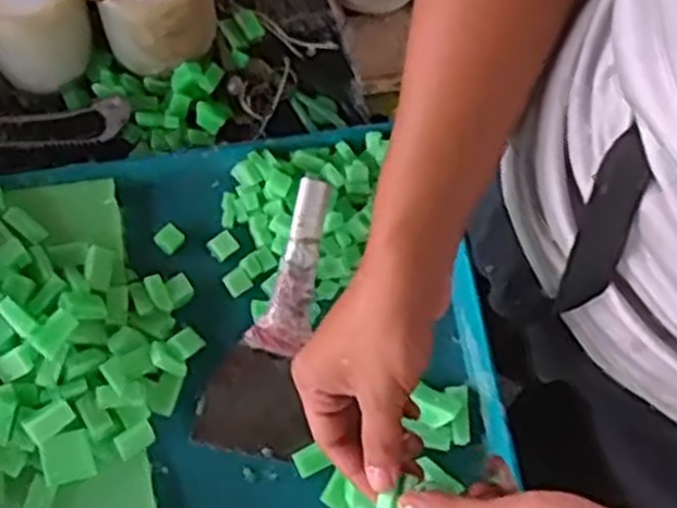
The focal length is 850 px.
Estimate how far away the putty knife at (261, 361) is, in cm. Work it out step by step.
Opposite edges: (302, 178), (266, 457)
Real size across the line of sight ≈ 20.0 cm
Size in the image = √((302 - 266)² + (457 - 178)²) = 281 px
Depth = focal length · real size / size in the image = 850 · 20.0 / 281 = 60.5 cm
